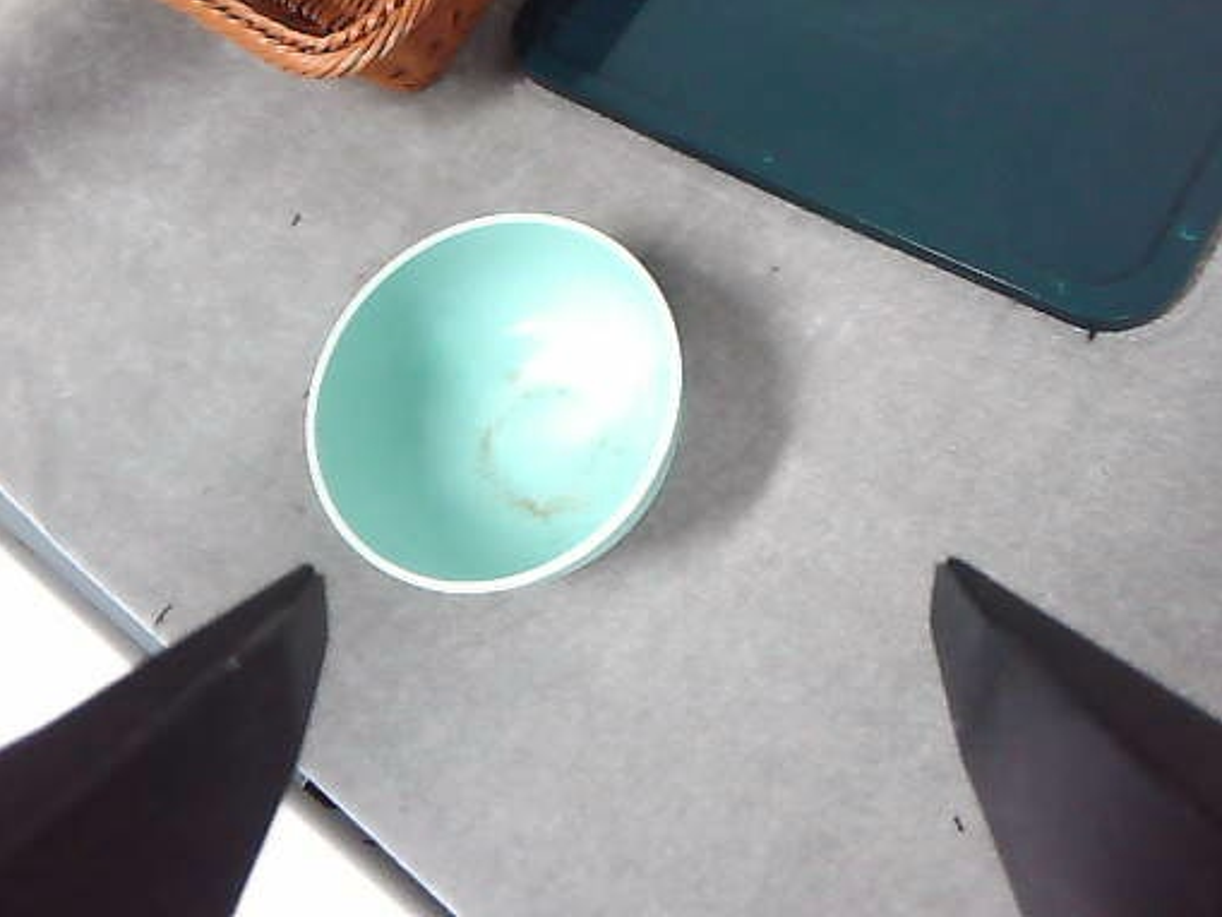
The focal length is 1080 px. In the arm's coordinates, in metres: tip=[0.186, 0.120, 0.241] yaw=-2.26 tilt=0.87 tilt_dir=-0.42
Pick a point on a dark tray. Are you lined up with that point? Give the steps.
Dark tray: pixel (1019, 63)
Spot straight below the gripper: (852, 768)
Error right in the image ~ 0.077 m
Error up in the image ~ 0.227 m
Image right, in the arm's axes = (cos(yaw), sin(yaw)) = (cos(-2.26), sin(-2.26)) = (-0.636, -0.772)
Image up, in the arm's axes = (-sin(yaw), cos(yaw)) = (0.772, -0.636)
Move = error right * image right + error up * image up = 0.077 * (-0.636, -0.772) + 0.227 * (0.772, -0.636) = (0.126, -0.204) m
Target = tip + move = (0.186, 0.120) + (0.126, -0.204) = (0.312, -0.084) m
Distance to move = sqrt(0.126**2 + (-0.204)**2) = 0.240 m
Lined up (within 0.02 m)? 0.240 >= 0.02, so no
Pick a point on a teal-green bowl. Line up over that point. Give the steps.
Teal-green bowl: pixel (500, 382)
Spot straight below the gripper: (852, 768)
Error right in the image ~ -0.110 m
Error up in the image ~ 0.127 m
Image right, in the arm's axes = (cos(yaw), sin(yaw)) = (cos(-2.26), sin(-2.26)) = (-0.636, -0.772)
Image up, in the arm's axes = (-sin(yaw), cos(yaw)) = (0.772, -0.636)
Move = error right * image right + error up * image up = -0.110 * (-0.636, -0.772) + 0.127 * (0.772, -0.636) = (0.168, 0.004) m
Target = tip + move = (0.186, 0.120) + (0.168, 0.004) = (0.354, 0.124) m
Distance to move = sqrt(0.168**2 + 0.004**2) = 0.168 m
Lined up before moving (within 0.02 m)? 0.168 >= 0.02, so no
